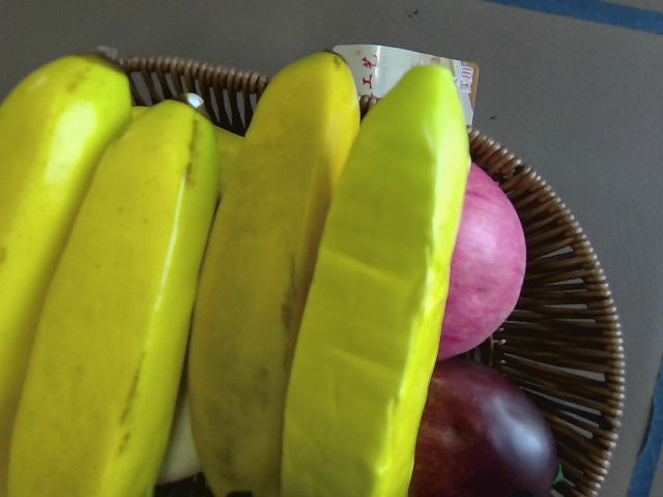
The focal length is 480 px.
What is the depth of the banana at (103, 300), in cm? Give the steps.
Real span ≈ 3.9 cm
Endpoints: (49, 290), (189, 318)
Span in the image = √((189 - 49)² + (318 - 290)²) = 143 px
Distance = focal length × real span / span in the image = 480 × 3.9 / 143 = 13.1 cm
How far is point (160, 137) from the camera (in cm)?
14.5
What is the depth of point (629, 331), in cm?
23.1
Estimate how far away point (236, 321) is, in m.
0.140
